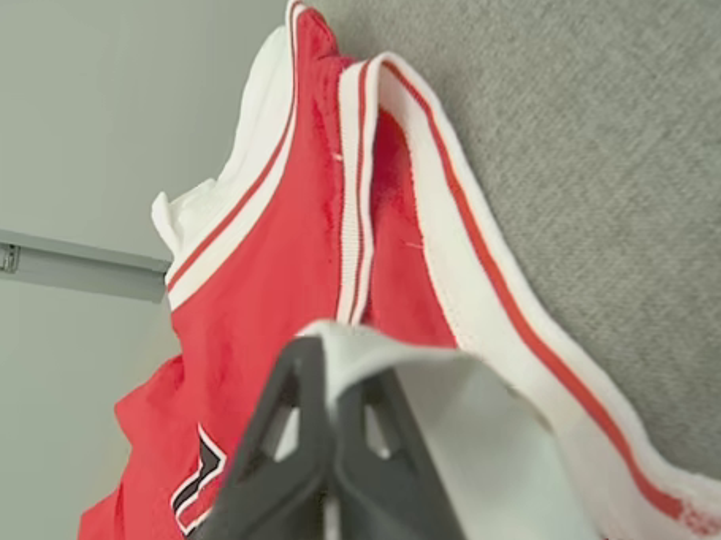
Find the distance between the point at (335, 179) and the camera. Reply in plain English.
The depth of the point at (335, 179) is 225 millimeters.

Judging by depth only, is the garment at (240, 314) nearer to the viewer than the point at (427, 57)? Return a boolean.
false

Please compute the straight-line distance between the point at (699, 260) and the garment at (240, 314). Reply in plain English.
The estimated distance from the garment at (240, 314) to the point at (699, 260) is 178 millimeters.

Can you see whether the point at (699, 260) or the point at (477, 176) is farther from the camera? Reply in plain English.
Between the point at (477, 176) and the point at (699, 260), the one that lies farther from the camera is the point at (477, 176).

